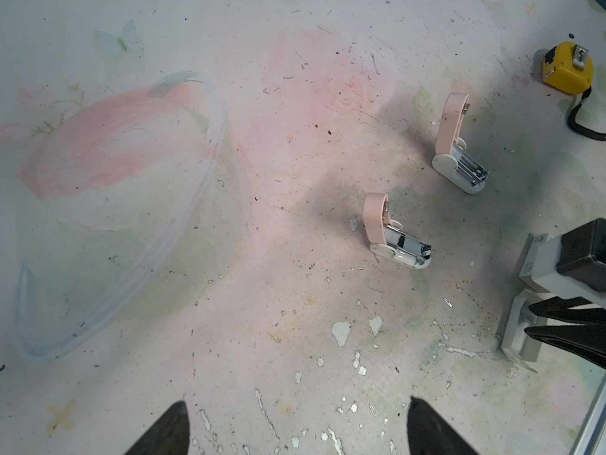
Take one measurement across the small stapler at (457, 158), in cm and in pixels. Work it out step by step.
Physical size ≈ 9.4 cm
Edge pixels: (444, 106), (466, 192)
Size in the image = √((466 − 444)² + (192 − 106)²) = 89 px
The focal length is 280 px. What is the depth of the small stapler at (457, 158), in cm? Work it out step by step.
Depth = focal length × physical size ÷ size in the image = 280 × 9.4 ÷ 89 = 29.6 cm
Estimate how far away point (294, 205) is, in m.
0.278
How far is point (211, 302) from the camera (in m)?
0.246
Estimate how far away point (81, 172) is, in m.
0.246
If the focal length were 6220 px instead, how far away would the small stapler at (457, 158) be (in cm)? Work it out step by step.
Depth = focal length × physical size ÷ size in the image = 6220 × 9.4 ÷ 89 = 656.9 cm
